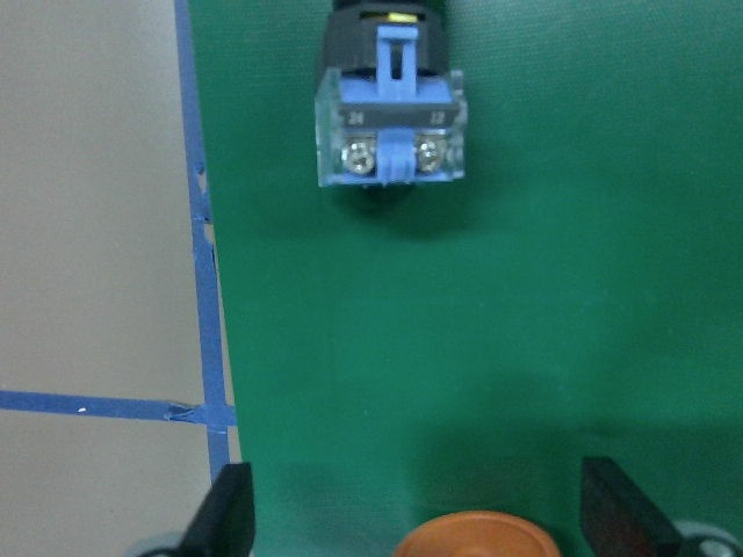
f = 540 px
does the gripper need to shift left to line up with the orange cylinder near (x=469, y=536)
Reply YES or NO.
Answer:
NO.
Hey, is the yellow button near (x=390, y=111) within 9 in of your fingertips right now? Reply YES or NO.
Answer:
YES.
